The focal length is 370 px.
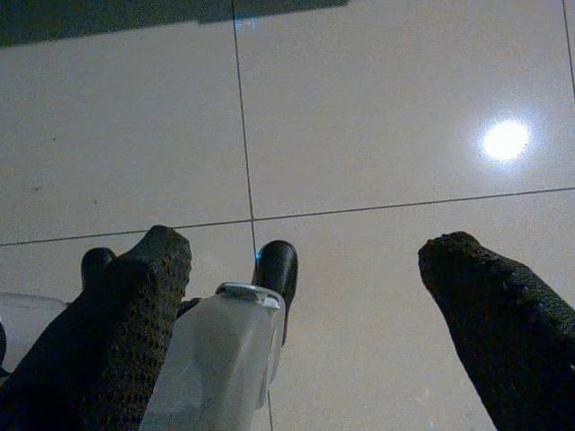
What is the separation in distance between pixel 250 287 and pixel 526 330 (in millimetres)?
248

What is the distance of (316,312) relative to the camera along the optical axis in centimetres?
63.5

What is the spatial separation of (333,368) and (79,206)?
0.542m

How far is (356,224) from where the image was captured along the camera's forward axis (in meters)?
0.634

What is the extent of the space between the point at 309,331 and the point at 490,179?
0.408m

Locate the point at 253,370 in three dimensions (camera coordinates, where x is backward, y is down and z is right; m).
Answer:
(-0.193, 0.084, -0.017)

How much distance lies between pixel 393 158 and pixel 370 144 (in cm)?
4.6

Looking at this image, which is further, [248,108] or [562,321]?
[248,108]

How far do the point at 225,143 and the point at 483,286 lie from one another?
615 millimetres

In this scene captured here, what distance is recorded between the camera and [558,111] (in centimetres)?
61.6

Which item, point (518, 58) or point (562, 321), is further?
point (518, 58)

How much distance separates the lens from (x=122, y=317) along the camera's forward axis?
0.212ft

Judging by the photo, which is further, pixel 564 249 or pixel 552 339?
pixel 564 249

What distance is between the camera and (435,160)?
0.628 metres

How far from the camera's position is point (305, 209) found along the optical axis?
64.0 centimetres

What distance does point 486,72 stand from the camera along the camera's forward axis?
0.625m

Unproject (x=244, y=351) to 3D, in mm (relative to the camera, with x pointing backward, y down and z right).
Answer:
(-193, 74, -22)

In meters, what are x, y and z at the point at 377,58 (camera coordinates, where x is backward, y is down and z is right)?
(-0.637, -0.268, 0.160)

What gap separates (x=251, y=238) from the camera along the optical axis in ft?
2.124

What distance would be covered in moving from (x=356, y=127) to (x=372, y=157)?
61 millimetres

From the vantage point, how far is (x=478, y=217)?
2.046 feet
